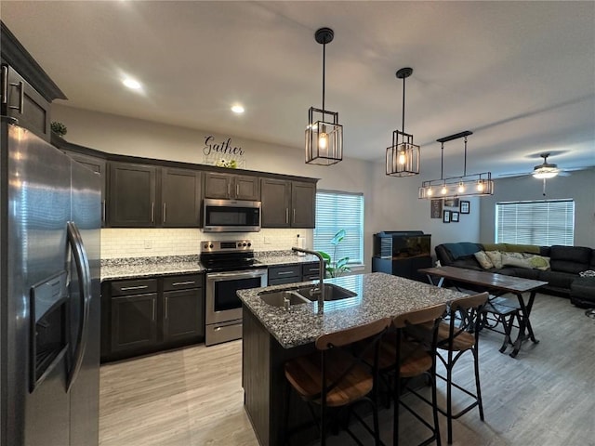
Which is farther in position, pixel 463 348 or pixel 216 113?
pixel 216 113

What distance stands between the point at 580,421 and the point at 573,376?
82cm

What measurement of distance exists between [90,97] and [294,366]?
338 cm

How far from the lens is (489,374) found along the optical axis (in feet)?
8.60

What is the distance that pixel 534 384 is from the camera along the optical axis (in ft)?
8.11

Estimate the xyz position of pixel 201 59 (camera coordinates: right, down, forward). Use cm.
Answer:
(-79, -134, 207)

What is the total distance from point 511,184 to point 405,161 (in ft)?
22.7

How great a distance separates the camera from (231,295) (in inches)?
130

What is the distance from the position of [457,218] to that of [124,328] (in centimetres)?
818

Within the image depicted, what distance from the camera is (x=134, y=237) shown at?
3330mm

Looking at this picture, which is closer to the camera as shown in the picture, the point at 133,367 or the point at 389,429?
the point at 389,429

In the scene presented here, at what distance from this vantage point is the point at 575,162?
5234 millimetres

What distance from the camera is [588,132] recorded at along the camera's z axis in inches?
138

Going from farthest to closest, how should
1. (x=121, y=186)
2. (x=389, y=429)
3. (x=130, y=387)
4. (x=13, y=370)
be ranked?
1. (x=121, y=186)
2. (x=130, y=387)
3. (x=389, y=429)
4. (x=13, y=370)

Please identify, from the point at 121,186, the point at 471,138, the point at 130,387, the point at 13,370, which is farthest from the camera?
the point at 471,138

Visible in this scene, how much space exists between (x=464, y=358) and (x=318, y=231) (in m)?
2.88

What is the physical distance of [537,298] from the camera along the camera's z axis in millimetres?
5277

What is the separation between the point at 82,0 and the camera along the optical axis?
1524 millimetres

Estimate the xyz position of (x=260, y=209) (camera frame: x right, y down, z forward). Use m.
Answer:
(-0.56, -0.21, 3.89)

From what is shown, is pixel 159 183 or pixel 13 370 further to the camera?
pixel 159 183

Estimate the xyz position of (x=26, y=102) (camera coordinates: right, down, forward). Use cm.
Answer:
(-118, -52, 110)

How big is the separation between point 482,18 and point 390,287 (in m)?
2.09

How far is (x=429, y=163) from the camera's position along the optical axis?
224 inches
